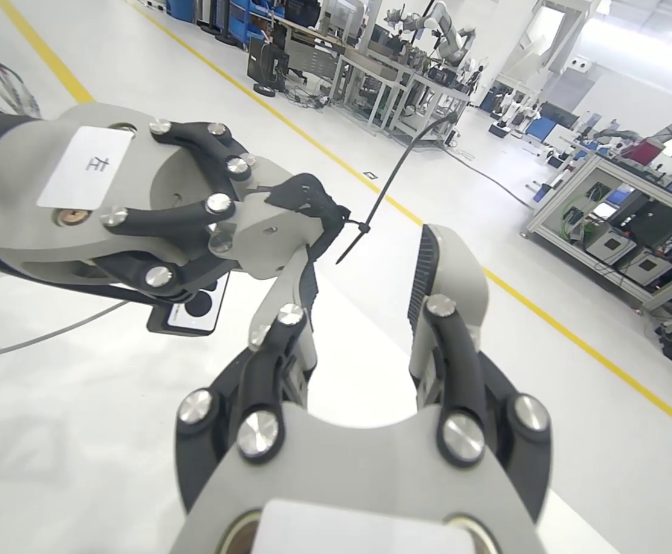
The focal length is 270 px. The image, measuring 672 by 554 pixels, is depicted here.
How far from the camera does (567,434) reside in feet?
4.006

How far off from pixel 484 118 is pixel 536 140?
1268 mm

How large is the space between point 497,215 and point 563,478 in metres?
2.449

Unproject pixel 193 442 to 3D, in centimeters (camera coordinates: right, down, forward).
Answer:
(-3.1, 3.6, 6.9)

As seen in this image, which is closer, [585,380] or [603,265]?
[585,380]

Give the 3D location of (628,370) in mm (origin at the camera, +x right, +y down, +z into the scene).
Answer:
(1911, 603, 1648)

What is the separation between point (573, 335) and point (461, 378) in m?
2.324

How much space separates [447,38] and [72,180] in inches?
157.53

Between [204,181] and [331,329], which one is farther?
[331,329]

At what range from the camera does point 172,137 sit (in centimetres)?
11.4

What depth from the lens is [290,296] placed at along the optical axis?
0.318 feet

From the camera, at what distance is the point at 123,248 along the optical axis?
0.347 feet

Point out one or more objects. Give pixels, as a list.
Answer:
- thin black zip tie (394, 173)

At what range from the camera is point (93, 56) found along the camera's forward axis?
2320 millimetres

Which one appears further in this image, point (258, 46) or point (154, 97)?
point (258, 46)

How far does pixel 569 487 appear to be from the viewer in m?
1.072

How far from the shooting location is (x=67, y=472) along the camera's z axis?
0.837 ft

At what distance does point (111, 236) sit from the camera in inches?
4.00
